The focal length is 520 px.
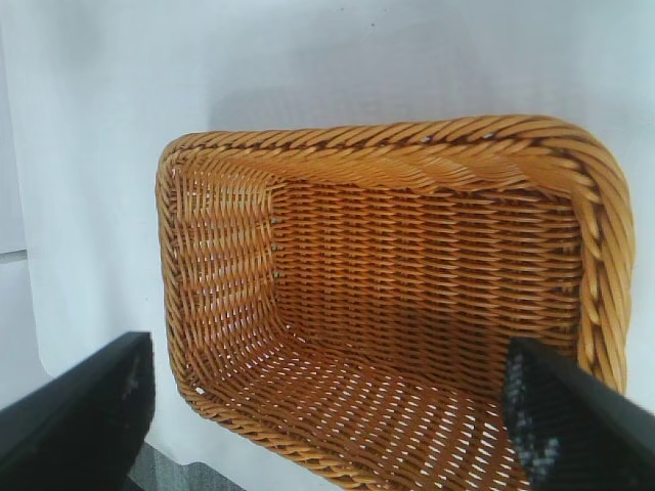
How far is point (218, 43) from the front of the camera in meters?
0.40

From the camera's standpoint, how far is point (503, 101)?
279 millimetres

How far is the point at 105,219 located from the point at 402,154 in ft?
1.33

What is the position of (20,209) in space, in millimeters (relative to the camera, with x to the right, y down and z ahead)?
(-384, -31, 657)

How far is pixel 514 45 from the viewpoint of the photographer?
0.895ft

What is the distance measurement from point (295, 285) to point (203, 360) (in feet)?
0.27

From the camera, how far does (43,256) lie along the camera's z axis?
629 mm

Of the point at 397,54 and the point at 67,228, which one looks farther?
the point at 67,228

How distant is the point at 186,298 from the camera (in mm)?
345

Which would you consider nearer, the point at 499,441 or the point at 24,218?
the point at 499,441

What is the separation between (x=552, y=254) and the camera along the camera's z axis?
0.874ft

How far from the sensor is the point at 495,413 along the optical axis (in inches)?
11.21

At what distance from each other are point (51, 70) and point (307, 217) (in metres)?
0.38

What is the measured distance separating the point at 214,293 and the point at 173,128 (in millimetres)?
168

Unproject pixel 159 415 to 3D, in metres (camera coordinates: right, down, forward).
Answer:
(-0.169, 0.179, 0.521)

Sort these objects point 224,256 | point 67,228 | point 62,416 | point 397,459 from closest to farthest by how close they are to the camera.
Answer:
point 62,416, point 397,459, point 224,256, point 67,228

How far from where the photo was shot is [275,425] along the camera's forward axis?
30.9cm

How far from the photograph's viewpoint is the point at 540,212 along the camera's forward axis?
26.8 cm

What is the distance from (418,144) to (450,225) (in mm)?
99

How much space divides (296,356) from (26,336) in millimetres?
476

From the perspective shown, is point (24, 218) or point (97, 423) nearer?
point (97, 423)

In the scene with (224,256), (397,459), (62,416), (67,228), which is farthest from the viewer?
(67,228)

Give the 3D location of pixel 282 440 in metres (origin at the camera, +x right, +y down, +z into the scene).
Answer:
(-0.027, 0.115, 0.294)
